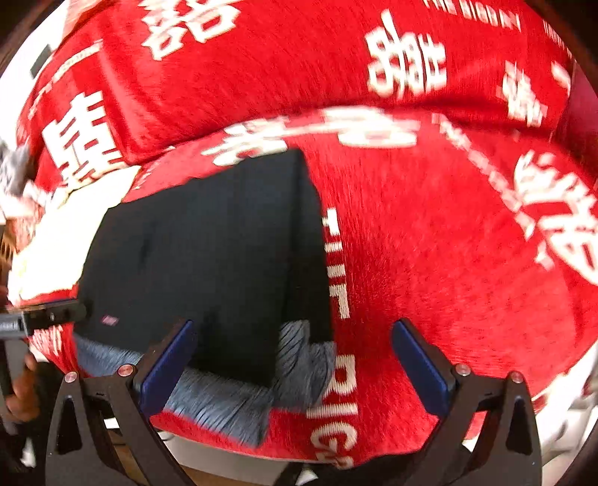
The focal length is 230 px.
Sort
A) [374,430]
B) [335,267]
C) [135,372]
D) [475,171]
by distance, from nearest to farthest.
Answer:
[135,372], [374,430], [335,267], [475,171]

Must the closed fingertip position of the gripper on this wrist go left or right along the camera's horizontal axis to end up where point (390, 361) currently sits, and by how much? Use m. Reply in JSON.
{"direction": "right", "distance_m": 0.064}

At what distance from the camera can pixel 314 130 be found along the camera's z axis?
323mm

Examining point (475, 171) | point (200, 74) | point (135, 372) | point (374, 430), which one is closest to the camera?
point (135, 372)

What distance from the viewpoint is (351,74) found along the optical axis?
0.31m

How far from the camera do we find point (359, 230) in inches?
7.72

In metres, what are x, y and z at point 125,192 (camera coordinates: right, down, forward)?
(-0.364, -0.133, 0.379)

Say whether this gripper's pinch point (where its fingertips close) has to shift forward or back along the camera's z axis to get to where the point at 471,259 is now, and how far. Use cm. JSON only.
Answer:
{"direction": "forward", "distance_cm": 3.0}

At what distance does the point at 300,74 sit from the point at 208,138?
0.732 ft

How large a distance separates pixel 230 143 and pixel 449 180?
13.51 inches

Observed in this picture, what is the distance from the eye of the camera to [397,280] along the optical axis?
16.6 cm

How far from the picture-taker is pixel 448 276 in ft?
0.52

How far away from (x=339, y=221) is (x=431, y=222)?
8.8 centimetres

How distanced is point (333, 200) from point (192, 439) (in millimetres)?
261

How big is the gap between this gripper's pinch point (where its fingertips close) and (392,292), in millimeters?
80

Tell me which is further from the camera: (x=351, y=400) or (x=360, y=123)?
(x=360, y=123)

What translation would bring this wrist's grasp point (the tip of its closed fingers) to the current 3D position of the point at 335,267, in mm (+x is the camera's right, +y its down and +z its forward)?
(31, -26, 53)

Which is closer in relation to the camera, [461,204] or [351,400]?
[351,400]

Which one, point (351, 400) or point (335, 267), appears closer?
point (351, 400)

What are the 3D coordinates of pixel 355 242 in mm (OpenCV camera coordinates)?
(50, -10, 191)

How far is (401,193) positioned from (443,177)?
0.07m

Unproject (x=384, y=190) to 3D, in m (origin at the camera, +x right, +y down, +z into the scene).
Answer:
(0.090, -0.065, 0.217)

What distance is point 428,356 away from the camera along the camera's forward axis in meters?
0.07

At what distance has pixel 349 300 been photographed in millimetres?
167

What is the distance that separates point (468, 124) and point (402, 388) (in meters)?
0.48

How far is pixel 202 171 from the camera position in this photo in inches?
12.12

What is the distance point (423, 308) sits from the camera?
5.91 inches
